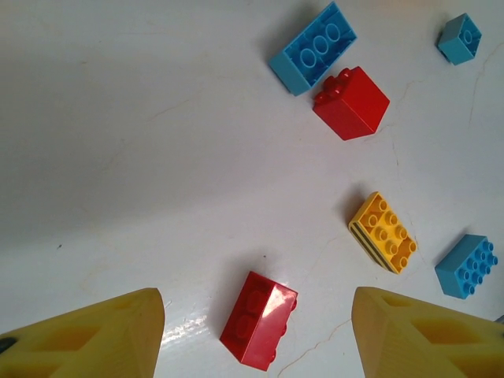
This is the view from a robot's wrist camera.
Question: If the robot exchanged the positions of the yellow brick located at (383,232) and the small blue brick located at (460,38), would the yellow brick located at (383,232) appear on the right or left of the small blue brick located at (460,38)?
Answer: right

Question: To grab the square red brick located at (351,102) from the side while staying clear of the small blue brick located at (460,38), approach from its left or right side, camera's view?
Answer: left

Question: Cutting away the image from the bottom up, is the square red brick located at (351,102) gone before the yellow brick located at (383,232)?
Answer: no

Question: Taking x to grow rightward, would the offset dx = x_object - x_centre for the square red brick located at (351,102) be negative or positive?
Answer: positive

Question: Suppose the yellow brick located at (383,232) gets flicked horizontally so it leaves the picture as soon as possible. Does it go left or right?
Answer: right

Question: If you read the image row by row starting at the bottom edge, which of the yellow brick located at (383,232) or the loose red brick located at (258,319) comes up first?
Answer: the loose red brick

